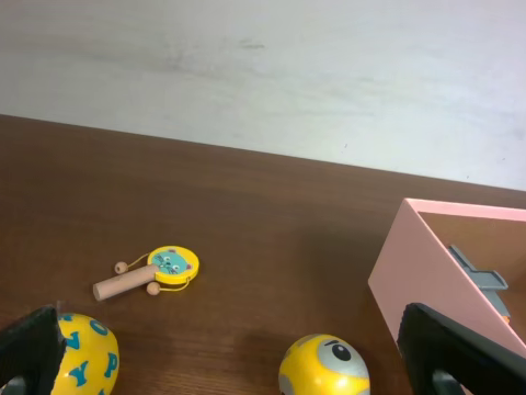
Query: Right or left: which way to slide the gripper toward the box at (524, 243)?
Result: That's right.
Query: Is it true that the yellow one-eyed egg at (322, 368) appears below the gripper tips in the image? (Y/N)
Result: Y.
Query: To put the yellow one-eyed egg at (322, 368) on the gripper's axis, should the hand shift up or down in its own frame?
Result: In the tool frame, the vertical direction toward the yellow one-eyed egg at (322, 368) is down.
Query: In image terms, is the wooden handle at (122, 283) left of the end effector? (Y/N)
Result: Y
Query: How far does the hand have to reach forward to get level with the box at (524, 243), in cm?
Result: Approx. 21.5 cm.
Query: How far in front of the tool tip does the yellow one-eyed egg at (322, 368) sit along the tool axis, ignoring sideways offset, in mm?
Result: Something like 78 mm.
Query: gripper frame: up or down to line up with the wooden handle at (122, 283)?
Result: In the end effector's frame, the vertical direction toward the wooden handle at (122, 283) is down.
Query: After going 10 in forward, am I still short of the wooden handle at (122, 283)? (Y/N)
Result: N
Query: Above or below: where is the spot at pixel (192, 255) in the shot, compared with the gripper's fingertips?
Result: The spot at pixel (192, 255) appears above the gripper's fingertips in the shot.
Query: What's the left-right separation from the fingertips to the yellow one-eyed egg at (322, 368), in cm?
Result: Roughly 5.4 cm right for the yellow one-eyed egg at (322, 368).
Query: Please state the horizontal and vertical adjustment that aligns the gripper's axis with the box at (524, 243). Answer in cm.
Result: To line the gripper up with the box at (524, 243) in its own frame, it should move 27.8 cm right and 11.5 cm down.
